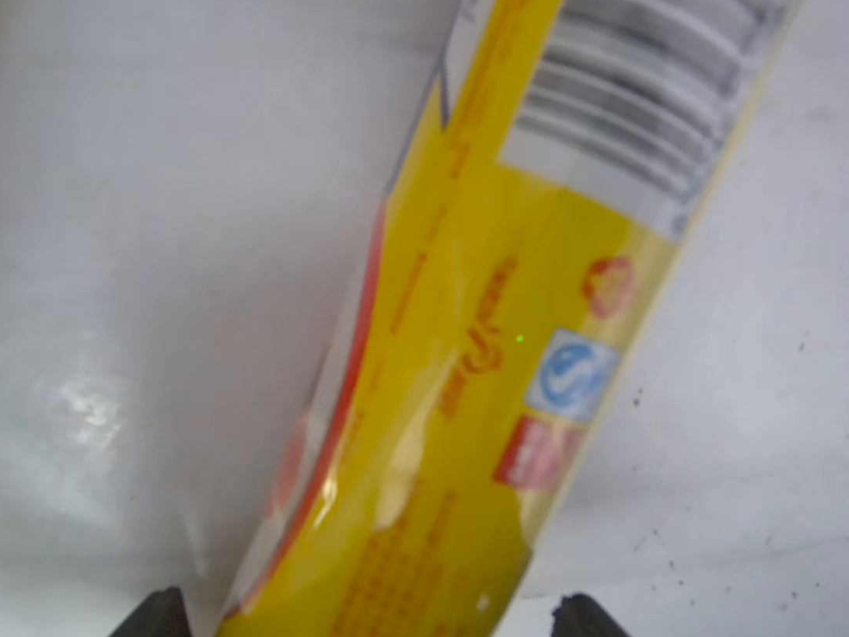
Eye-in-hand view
The planar move that aligns the end effector with the yellow roll at (449, 433) is 0.3 in right and 2.0 in up.
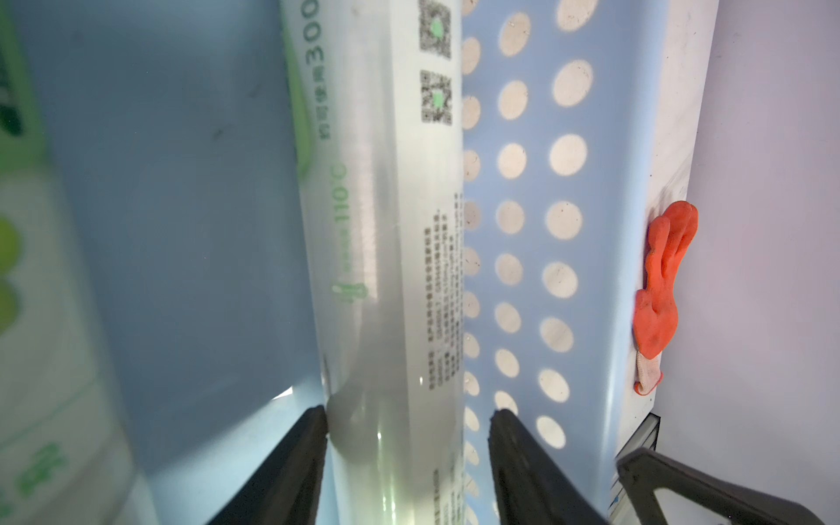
The planar move that aligns the end effector with the plastic wrap roll at (386, 228) is 0.3 in left and 2.5 in up.
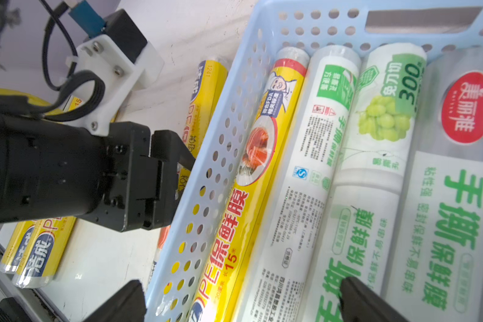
The planar move that aligns the end effector with the basket at (268, 12) is 0.9 in right and 5.0 in up.
